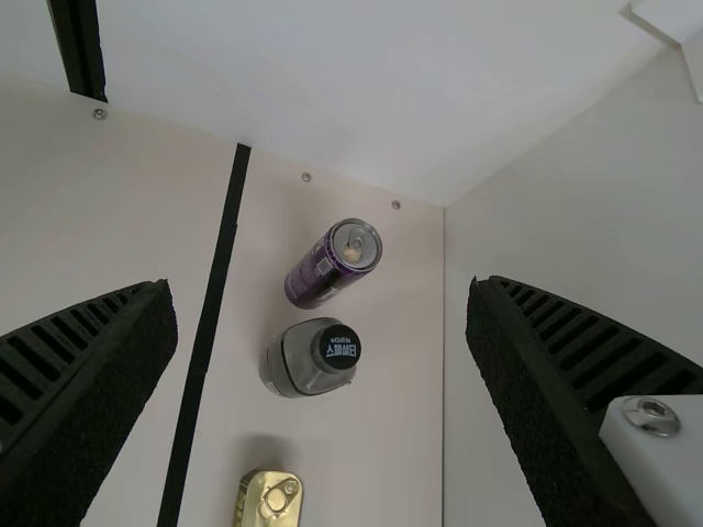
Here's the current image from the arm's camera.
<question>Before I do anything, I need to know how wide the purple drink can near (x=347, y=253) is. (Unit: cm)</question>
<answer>around 5.4 cm</answer>
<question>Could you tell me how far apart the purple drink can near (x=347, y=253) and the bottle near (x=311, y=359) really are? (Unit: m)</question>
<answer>around 0.104 m</answer>
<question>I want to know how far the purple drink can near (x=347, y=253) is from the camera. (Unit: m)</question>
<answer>around 0.403 m</answer>
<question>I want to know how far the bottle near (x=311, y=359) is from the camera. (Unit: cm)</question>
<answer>around 35.9 cm</answer>
